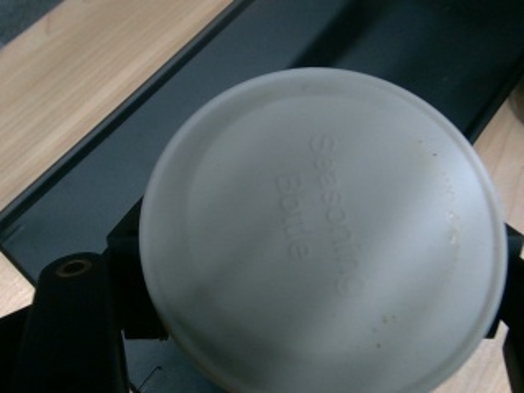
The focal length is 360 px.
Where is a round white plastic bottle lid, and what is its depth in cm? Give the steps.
Position in the image: (323, 238)
Edge pixels: (140, 230), (503, 230)
Size in the image = 503 - 140 = 363 px
Actual size ≈ 7.7 cm
Depth = focal length · actual size / size in the image = 360 · 7.7 / 363 = 7.6 cm
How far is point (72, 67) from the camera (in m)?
0.310
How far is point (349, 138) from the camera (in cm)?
8.3
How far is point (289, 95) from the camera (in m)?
0.087
